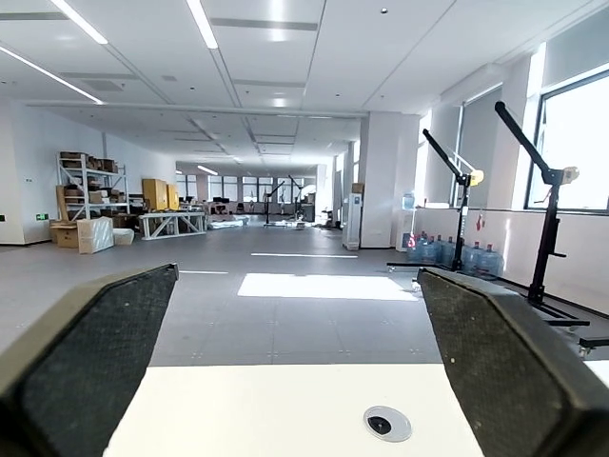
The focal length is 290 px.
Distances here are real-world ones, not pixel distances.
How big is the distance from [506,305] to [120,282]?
0.088m

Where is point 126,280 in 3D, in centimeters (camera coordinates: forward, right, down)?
(7.2, -4.4, 0.8)

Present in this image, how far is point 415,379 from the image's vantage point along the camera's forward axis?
1.497 ft

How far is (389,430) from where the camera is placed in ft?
1.158

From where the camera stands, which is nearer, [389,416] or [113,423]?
[113,423]

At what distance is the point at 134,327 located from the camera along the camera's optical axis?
7.5cm

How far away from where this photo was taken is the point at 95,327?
61 mm

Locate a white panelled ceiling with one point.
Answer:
[286,57]

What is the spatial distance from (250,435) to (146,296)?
13.19 inches

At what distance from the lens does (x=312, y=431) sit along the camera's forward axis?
349 mm

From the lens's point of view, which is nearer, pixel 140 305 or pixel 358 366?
pixel 140 305

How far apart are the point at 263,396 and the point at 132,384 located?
0.376m

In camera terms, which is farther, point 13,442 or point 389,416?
point 389,416

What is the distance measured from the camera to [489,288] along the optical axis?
0.230ft

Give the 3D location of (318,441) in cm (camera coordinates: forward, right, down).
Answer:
(33.6, 1.6, 22.3)

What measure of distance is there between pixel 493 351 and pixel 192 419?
40.1cm

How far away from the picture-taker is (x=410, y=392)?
16.69 inches

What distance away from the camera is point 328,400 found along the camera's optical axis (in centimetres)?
40.4
